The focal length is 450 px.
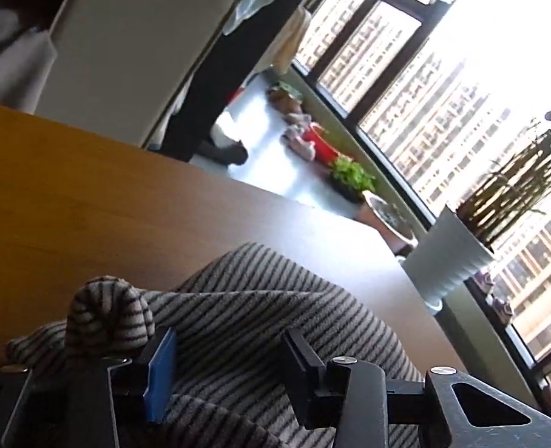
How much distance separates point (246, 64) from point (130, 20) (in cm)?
73.7

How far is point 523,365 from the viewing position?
1.72 m

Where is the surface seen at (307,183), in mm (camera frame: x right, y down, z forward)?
(158, -201, 2234)

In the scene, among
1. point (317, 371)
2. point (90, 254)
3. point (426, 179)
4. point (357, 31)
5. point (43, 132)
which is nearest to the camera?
point (317, 371)

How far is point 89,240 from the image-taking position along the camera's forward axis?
22.7 centimetres

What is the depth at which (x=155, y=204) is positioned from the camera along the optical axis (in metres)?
0.29

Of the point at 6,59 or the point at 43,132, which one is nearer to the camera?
the point at 43,132

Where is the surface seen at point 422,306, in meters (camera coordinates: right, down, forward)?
(0.158, 0.087, 0.464)

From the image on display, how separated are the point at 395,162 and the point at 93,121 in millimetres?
2314

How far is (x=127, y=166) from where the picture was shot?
302mm

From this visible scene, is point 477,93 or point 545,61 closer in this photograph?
point 545,61

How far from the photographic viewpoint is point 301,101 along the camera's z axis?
10.288 feet

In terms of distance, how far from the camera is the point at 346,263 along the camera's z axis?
41.5 cm

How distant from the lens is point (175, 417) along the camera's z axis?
121mm

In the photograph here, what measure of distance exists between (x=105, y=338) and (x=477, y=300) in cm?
209.2

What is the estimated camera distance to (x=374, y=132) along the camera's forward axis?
2.89 m

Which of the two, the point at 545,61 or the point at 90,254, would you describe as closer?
the point at 90,254

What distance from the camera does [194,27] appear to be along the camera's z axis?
630 mm

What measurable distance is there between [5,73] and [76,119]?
5.70 inches

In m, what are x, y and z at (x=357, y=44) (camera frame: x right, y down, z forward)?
(0.628, -1.325, 3.171)

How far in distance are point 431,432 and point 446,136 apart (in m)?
2.63

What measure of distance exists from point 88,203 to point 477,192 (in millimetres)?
1849

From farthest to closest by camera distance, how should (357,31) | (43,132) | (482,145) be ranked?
(357,31), (482,145), (43,132)
